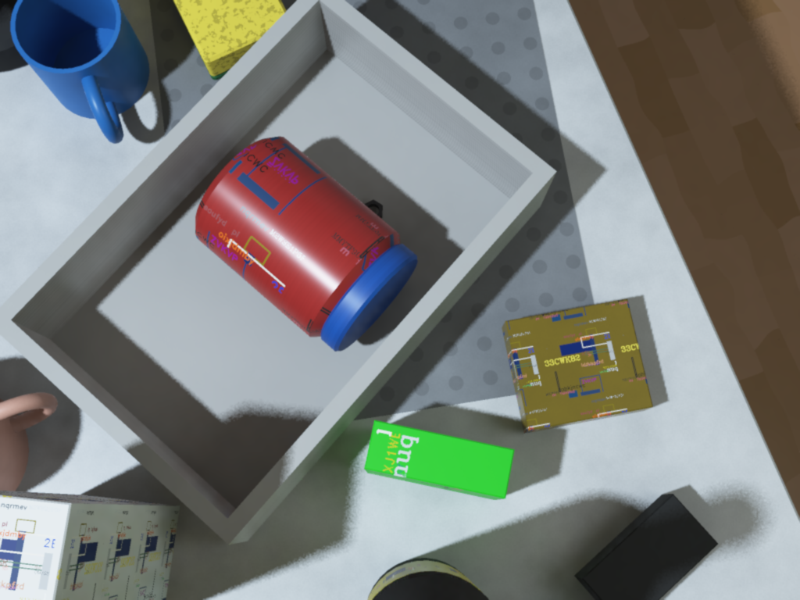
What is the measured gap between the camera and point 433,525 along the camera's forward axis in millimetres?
665

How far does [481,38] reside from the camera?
2.407 feet

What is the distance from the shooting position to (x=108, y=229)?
2.099ft

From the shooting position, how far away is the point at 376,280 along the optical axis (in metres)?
0.609

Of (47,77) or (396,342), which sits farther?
(47,77)

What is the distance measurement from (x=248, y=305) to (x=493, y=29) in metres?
0.266

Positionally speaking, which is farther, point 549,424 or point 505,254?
point 505,254

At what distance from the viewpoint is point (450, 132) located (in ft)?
2.242

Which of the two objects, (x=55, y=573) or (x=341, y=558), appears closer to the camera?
(x=55, y=573)

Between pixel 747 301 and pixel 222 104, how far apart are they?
0.888 meters

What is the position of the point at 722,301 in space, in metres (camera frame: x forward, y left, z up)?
(1.322, -0.419, -0.002)

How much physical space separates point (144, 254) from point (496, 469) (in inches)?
11.17

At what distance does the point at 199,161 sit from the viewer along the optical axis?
0.682 m

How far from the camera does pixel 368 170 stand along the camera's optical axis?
710 mm

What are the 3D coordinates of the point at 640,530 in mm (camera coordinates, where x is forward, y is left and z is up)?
(636, -150, -144)

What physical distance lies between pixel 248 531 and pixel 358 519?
3.07 inches

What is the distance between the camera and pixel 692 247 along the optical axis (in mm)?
1337

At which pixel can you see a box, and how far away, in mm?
[576, 366], 659 mm
